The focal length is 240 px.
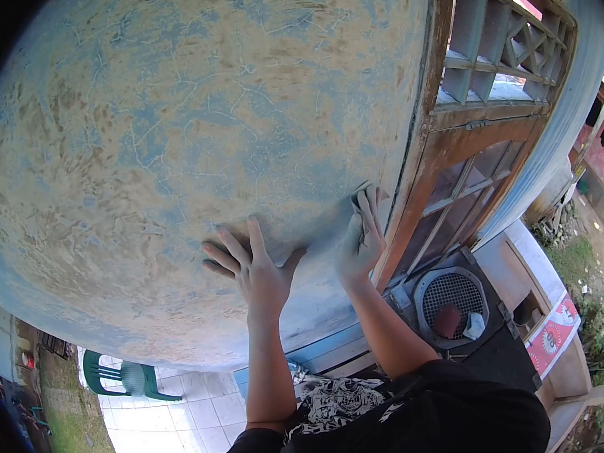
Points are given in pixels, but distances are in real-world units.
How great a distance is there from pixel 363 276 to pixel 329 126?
0.237 metres

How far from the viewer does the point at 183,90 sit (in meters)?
0.152

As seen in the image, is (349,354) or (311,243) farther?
(349,354)

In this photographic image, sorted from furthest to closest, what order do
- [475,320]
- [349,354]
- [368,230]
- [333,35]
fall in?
[349,354] > [475,320] > [368,230] > [333,35]

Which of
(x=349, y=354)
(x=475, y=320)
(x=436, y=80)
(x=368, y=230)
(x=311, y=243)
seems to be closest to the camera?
(x=436, y=80)

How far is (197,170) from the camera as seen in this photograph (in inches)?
8.66

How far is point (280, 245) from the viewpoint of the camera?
387 millimetres

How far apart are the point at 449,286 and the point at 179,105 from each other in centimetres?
98.5

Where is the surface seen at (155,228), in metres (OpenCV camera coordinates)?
(-0.183, 0.001, 0.253)

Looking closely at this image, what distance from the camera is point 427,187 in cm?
42.9

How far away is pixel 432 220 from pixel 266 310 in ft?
1.667

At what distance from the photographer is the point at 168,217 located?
0.817ft

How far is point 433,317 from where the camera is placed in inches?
28.79

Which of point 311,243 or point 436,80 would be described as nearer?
point 436,80

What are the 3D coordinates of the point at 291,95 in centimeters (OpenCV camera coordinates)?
(-1.2, -12.2, 19.5)

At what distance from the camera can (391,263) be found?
693mm

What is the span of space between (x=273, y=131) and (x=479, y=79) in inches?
14.60

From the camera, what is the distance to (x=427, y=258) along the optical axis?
4.202ft

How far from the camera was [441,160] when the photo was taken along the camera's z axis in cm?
36.8

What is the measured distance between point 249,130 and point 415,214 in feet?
1.419

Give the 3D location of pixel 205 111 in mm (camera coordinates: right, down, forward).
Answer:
(-86, -100, 176)

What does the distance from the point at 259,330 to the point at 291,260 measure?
0.439 ft

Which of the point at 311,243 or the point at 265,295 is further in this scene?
the point at 311,243
